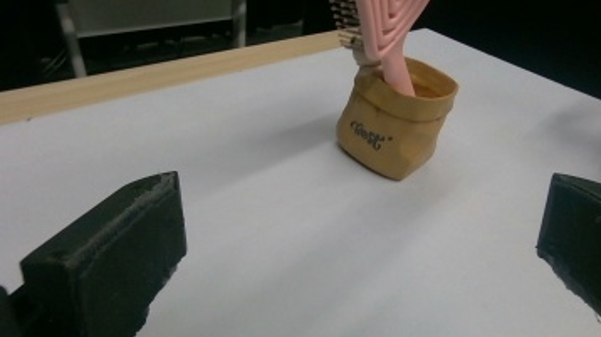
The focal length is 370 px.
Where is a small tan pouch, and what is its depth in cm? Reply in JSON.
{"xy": [390, 123], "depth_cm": 27.0}
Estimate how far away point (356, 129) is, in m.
0.29
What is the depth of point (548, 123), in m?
0.44
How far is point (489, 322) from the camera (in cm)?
21.1
